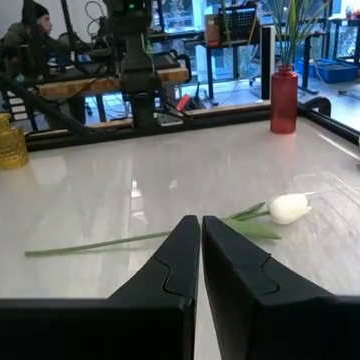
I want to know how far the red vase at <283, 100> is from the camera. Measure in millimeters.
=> The depth is 637 mm.
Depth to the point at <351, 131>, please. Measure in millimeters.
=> 592 mm or so.
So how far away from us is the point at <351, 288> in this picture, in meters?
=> Roughly 0.286 m from the viewpoint.
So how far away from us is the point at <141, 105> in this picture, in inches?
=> Looks like 28.2 in.
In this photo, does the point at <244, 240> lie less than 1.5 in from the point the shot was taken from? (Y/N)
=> N
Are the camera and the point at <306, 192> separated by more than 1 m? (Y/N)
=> N
